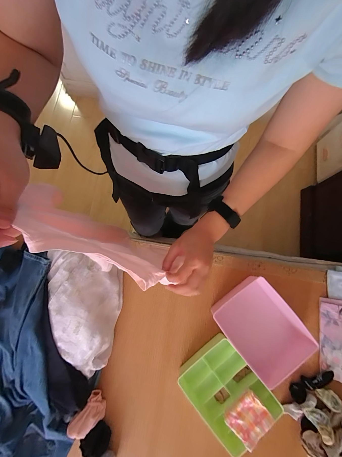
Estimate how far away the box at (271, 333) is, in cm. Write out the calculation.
Edges: (232, 289), (297, 369)
True size ≈ 38.3 cm
Size in pixels = sqrt((297 - 232)^2 + (369 - 289)^2) = 103 px
Focal length ≈ 200 px
Distance from the camera = focal length * true size / size in pixels = 200 * 38.3 / 103 = 74.4 cm
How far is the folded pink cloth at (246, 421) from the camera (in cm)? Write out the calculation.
Edges: (235, 403), (262, 437)
True size ≈ 14.6 cm
Size in pixels = sqrt((262 - 235)^2 + (437 - 403)^2) = 43 px
Distance from the camera = focal length * true size / size in pixels = 200 * 14.6 / 43 = 67.9 cm
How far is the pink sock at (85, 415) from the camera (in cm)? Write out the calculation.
Edges: (101, 391), (67, 437)
True size ≈ 20.0 cm
Size in pixels = sqrt((101 - 67)^2 + (437 - 391)^2) = 57 px
Distance from the camera = focal length * true size / size in pixels = 200 * 20.0 / 57 = 70.2 cm
